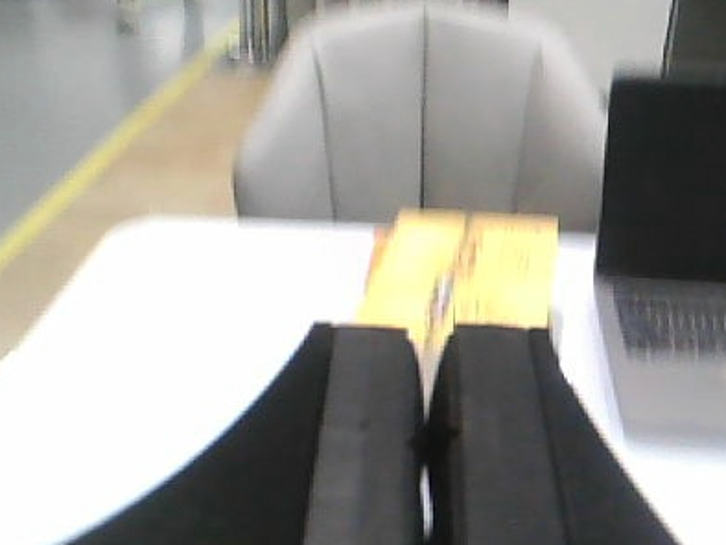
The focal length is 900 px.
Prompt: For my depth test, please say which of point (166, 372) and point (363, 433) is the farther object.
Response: point (166, 372)

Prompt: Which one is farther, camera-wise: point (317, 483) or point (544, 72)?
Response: point (544, 72)

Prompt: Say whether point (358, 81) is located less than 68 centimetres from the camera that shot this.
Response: no

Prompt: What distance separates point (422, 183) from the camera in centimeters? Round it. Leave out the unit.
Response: 120

